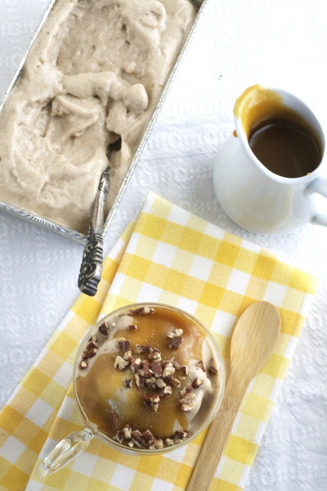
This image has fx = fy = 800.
please estimate depth for the ornate silver spoon @ [94, 241]
(A) 32.2 cm
(B) 64.5 cm
(C) 16.1 cm
B
